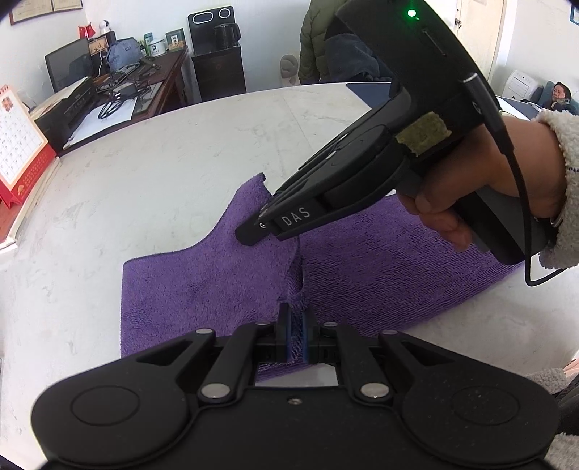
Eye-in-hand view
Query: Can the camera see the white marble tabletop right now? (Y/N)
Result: Y
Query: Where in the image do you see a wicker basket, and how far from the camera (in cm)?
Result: not in frame
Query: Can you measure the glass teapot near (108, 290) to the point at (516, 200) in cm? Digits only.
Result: not in view
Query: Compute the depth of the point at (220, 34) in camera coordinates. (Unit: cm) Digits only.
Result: 126.0
